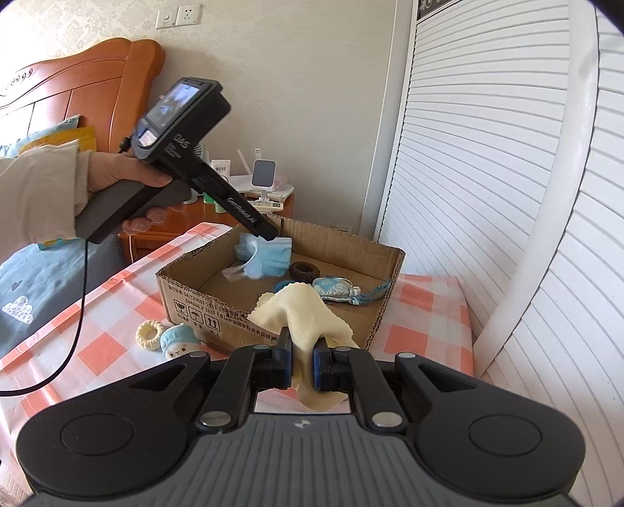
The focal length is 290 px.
(1) How far apart, point to point, are point <210, 288> and point <549, 240>? Use cm. Answer in JSON.
Solution: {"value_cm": 44.5}
(2) Which is nearer to the camera, would you say: point <511, 191> or point <295, 332>? Answer in JSON.
Solution: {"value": "point <295, 332>"}
(3) please estimate depth for point <549, 240>
Use cm. Answer in JSON.
Solution: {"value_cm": 24.3}
(4) Who is nearer to the camera, point <397, 87> or point <210, 288>? Answer in JSON.
Solution: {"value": "point <210, 288>"}
(5) Say the depth of point <255, 154>. Use cm. Answer in JSON.
Solution: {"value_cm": 98.0}
(6) depth from camera for point <316, 146>
Use cm. Answer in JSON.
Solution: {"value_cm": 96.9}
(7) Straight-line distance, point <255, 154> to point <316, 146>? Use cm. Answer in JSON.
Solution: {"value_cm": 22.1}
